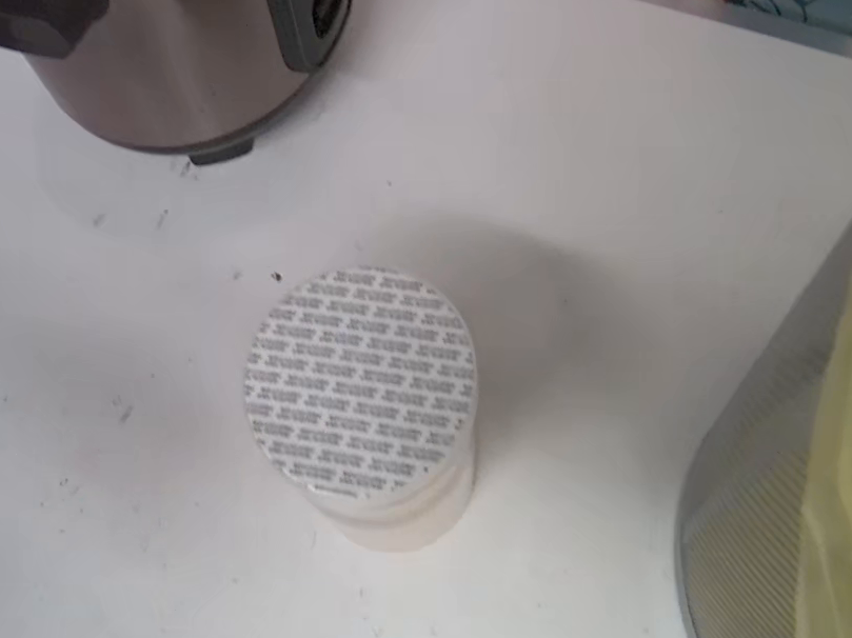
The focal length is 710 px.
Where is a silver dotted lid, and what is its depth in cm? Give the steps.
Pixel: (357, 383)
Opposite edges: (337, 497), (386, 269)
Span in pixels = sqrt((386 - 337)**2 + (497 - 269)**2) = 233 px
True span ~ 8.0 cm
Depth = focal length * true span / span in pixels = 710 * 8.0 / 233 = 24.4 cm
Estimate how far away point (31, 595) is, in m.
0.36
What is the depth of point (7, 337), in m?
0.41
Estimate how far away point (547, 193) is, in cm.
41.3
